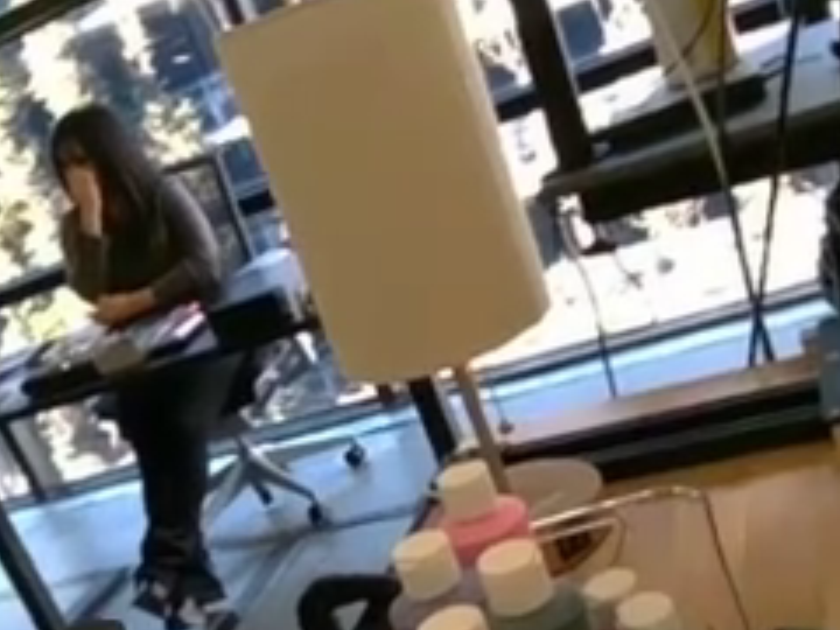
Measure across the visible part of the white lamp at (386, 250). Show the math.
Real size ≈ 14.5 cm
Opposite edges: (309, 280), (518, 200)
Size in pixels = sqrt((518 - 309)^2 + (280 - 200)^2) = 224 px
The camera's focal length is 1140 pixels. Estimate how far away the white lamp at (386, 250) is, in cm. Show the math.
Distance from the camera = focal length * real size / size in pixels = 1140 * 14.5 / 224 = 73.8 cm
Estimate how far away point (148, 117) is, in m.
3.660
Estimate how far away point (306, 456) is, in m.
3.625
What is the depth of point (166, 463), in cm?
281.4
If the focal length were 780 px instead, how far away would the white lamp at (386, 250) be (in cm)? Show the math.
Distance from the camera = focal length * real size / size in pixels = 780 * 14.5 / 224 = 50.5 cm
